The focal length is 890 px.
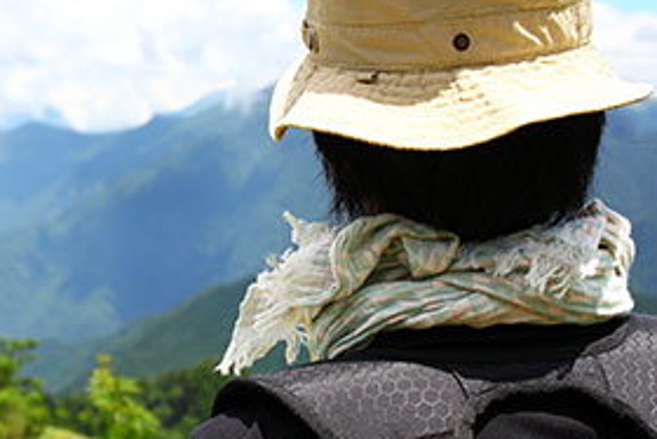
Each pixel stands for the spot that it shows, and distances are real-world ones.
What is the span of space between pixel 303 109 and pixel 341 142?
3.7 inches

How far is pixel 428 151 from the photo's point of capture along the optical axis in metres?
1.39

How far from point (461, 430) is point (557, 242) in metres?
0.35

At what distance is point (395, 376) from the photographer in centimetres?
123

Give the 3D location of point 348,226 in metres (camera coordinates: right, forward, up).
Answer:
(0.03, 1.41, -0.01)

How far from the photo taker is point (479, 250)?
55.1 inches

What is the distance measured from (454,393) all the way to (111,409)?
7.35 metres

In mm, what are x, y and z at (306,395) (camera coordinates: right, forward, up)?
(-32, 1193, -233)

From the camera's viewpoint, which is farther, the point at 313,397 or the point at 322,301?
the point at 322,301

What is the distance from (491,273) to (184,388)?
213 ft

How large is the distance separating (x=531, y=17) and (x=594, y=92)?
6.0 inches

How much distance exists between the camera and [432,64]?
1398 mm

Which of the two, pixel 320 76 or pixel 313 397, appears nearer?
pixel 313 397

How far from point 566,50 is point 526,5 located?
0.13 meters

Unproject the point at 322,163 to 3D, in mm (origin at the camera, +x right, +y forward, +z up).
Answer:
(-13, 1549, 98)

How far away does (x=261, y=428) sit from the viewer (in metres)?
1.24

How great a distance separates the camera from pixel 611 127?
171 centimetres

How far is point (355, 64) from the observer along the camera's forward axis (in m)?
1.43

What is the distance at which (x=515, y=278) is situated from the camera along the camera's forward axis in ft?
4.54

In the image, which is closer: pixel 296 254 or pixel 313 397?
pixel 313 397

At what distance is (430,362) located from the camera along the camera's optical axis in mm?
1293
